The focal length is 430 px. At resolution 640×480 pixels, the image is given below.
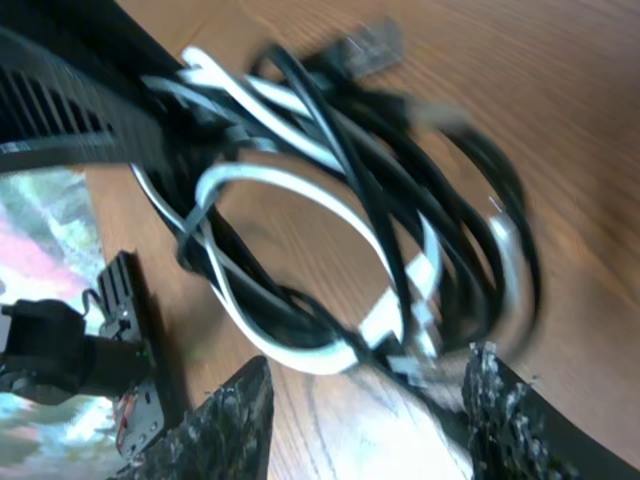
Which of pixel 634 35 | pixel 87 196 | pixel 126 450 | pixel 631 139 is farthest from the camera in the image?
pixel 87 196

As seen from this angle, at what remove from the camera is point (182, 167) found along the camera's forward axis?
0.12 m

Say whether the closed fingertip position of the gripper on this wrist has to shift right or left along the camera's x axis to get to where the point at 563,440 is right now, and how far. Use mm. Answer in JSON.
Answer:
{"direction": "right", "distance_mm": 25}

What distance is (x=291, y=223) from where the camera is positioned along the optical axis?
1.635 ft

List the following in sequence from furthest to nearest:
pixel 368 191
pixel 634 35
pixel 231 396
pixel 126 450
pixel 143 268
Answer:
pixel 143 268 > pixel 126 450 > pixel 634 35 > pixel 368 191 > pixel 231 396

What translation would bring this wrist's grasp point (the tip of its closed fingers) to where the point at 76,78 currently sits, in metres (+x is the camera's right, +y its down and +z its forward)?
(-0.064, -0.072, 0.010)

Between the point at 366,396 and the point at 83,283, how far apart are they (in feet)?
2.71

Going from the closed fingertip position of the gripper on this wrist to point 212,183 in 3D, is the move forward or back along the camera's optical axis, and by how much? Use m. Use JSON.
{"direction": "forward", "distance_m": 0.035}

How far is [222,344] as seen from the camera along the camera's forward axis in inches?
19.37

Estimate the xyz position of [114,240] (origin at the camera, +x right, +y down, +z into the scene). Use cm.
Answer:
(-33.1, 0.1, 73.0)

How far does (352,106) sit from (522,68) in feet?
1.18

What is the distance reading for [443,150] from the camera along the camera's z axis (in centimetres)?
41.0

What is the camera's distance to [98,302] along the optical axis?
0.61 metres

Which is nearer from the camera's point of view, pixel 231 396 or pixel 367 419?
pixel 231 396

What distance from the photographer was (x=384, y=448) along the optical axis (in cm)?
33.9

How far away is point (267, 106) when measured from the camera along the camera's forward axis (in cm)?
10.7

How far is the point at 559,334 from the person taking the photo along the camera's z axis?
0.29m

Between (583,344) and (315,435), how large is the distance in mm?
232

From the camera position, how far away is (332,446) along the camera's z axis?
1.203ft

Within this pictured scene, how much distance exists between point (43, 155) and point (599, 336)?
1.048 ft

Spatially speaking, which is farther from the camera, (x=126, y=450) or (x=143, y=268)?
(x=143, y=268)

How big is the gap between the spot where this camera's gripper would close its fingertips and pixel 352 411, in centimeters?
29.5

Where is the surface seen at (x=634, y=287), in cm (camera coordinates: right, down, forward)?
(21.4, 3.2, 27.5)

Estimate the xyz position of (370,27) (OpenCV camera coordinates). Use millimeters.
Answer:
(65, -274, 550)

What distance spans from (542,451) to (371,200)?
68mm

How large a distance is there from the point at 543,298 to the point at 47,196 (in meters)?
0.99

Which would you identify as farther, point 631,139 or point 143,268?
point 143,268
